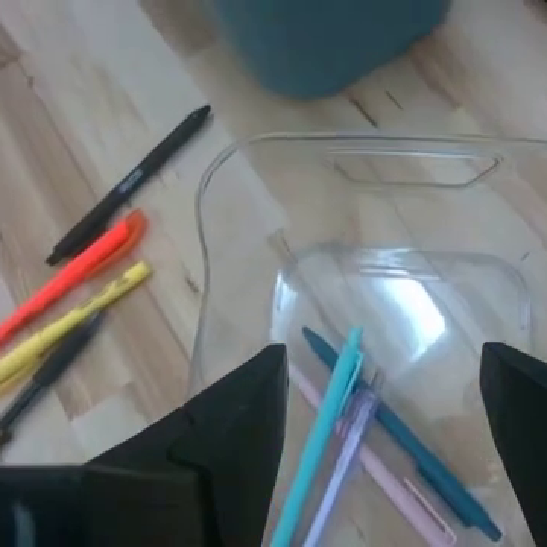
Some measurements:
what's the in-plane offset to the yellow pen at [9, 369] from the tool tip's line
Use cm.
left 20.5 centimetres, down 9.8 centimetres
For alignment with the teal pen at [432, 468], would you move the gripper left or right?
right
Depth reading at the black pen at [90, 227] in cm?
about 31.6 centimetres
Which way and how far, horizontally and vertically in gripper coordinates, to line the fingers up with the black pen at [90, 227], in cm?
left 17.0 centimetres, down 2.5 centimetres
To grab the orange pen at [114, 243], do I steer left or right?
left
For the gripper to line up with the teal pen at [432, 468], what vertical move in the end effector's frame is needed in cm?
down 12.7 centimetres
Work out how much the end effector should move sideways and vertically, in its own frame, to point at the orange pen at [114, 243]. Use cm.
left 15.0 centimetres, down 3.3 centimetres
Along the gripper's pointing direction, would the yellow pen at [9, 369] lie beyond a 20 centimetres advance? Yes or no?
no
